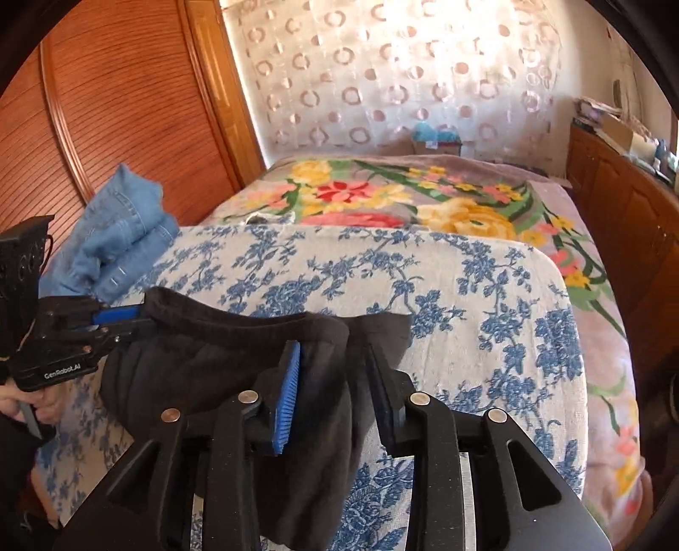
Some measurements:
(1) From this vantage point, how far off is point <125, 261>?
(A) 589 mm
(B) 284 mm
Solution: B
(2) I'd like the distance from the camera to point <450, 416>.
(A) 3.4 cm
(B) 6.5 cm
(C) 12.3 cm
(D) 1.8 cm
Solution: B
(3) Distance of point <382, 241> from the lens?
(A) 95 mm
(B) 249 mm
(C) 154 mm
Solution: B
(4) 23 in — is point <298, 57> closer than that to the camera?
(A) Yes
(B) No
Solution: B
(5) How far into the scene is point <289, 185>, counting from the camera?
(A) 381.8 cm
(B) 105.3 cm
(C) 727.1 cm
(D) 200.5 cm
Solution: B
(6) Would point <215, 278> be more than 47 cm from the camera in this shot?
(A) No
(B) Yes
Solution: A
